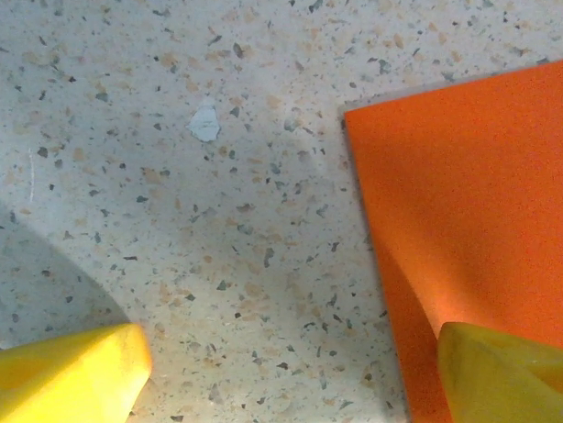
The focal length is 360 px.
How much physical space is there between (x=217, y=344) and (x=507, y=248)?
8.1 centimetres

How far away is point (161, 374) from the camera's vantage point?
0.09m

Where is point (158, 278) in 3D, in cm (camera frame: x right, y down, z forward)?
(-3.1, 1.7, 9.1)

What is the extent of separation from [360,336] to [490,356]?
32mm

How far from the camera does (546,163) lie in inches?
3.67

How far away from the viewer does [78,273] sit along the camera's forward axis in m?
0.09

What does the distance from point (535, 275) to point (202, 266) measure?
0.09 m

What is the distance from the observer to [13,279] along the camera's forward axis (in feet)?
0.29

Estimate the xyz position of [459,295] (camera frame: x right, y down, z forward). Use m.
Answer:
(0.047, 0.022, 0.094)

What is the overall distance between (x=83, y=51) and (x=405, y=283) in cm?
9.9

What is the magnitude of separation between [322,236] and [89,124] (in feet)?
0.21

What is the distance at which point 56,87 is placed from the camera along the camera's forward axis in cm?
8.6

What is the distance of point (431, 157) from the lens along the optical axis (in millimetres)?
92

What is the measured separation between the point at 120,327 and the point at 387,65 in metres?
0.09

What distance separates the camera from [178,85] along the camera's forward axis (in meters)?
0.09

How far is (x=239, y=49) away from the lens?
0.09m

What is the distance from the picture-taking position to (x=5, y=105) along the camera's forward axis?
0.281 feet

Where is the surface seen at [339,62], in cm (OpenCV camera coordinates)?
(1.5, -3.7, 8.9)
